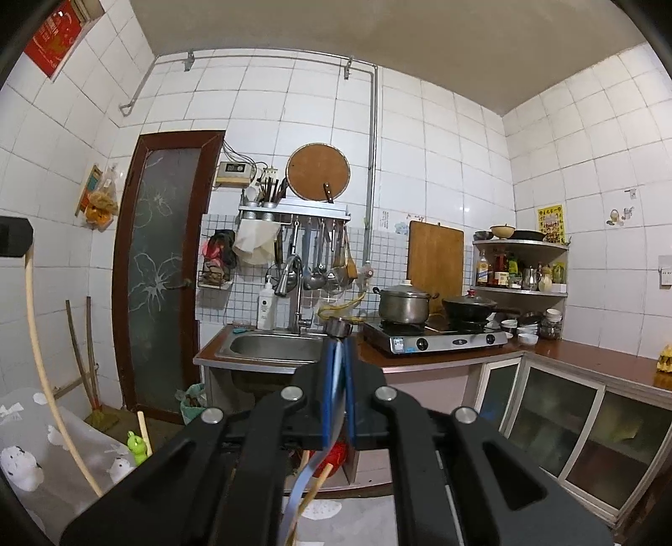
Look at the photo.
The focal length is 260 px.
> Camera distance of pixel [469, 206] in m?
1.65 m
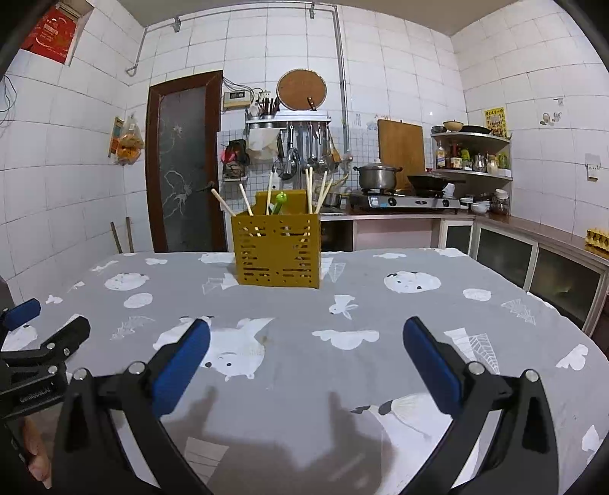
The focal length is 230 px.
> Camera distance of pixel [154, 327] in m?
0.27 m
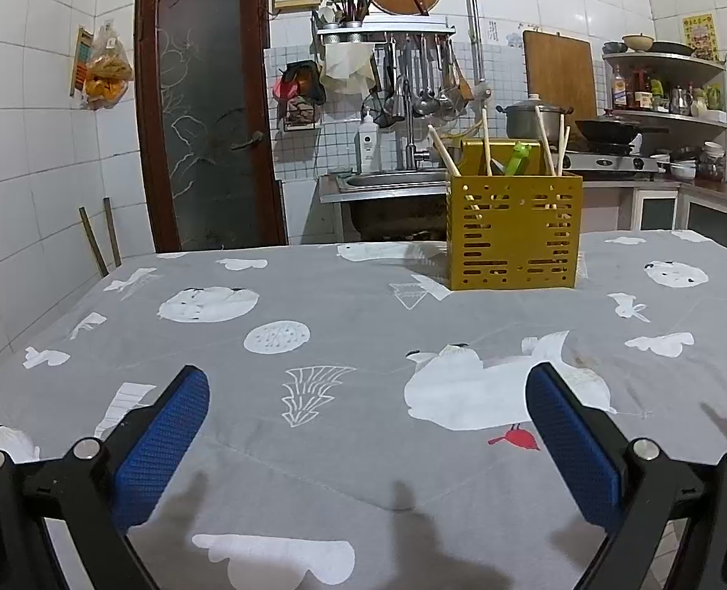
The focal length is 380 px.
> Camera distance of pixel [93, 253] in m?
1.40 m
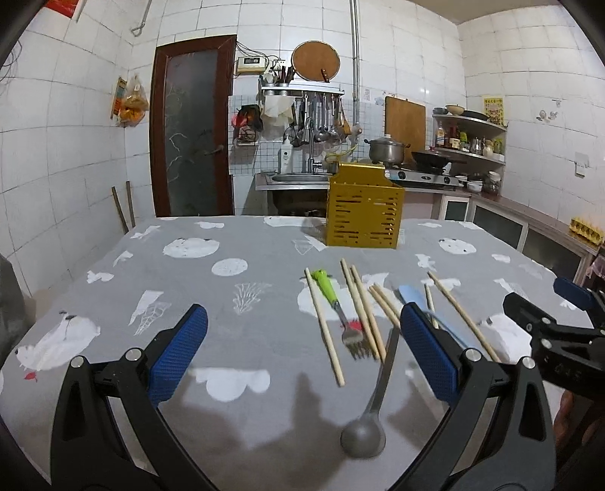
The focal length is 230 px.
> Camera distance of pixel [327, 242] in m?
0.48 m
